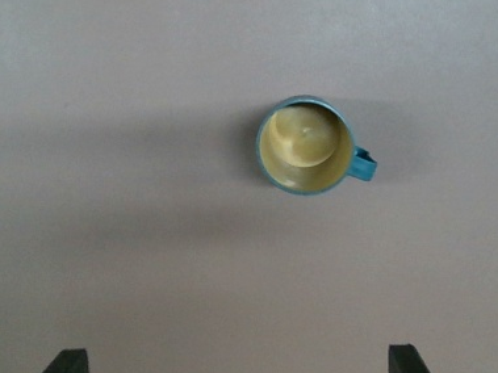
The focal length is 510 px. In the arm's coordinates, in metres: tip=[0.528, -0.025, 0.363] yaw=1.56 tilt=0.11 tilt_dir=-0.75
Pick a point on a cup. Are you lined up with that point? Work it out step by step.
Cup: pixel (305, 146)
Going straight down, the gripper lands at: (287, 156)
Error right in the image ≈ 0.018 m
Error up in the image ≈ 0.010 m
Image right, in the arm's axes = (cos(yaw), sin(yaw)) = (cos(1.56), sin(1.56)) = (0.011, 1.000)
Image up, in the arm's axes = (-sin(yaw), cos(yaw)) = (-1.000, 0.011)
Move = error right × image right + error up × image up = 0.018 × (0.011, 1.000) + 0.010 × (-1.000, 0.011) = (-0.010, 0.018) m
Goal = tip + move = (0.528, -0.025) + (-0.010, 0.018) = (0.518, -0.007) m
Length of the move = √((-0.010)² + 0.018²) = 0.021 m
Lined up (within 0.02 m)? 0.021 ≥ 0.02, so no
